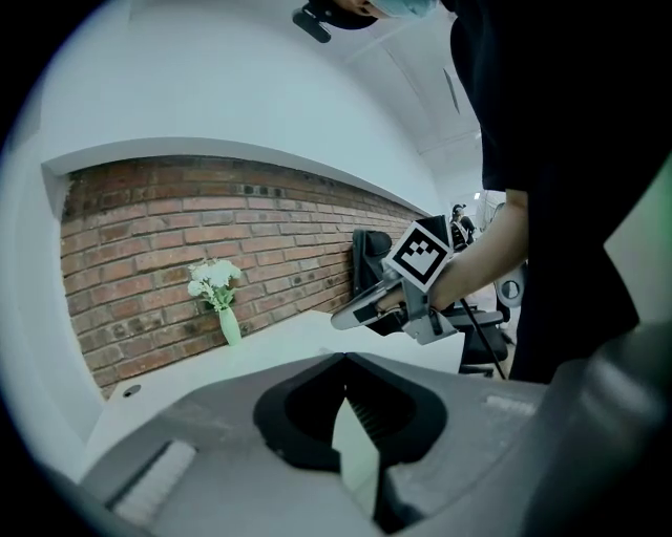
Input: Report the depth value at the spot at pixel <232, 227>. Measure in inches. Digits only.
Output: 19.7
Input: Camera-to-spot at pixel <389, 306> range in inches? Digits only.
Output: 7.9
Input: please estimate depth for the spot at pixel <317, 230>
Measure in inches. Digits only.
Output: 31.2
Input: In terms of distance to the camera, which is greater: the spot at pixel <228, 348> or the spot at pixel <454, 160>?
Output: spot at pixel <454, 160>
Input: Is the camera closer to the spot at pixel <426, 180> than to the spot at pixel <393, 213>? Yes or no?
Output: No
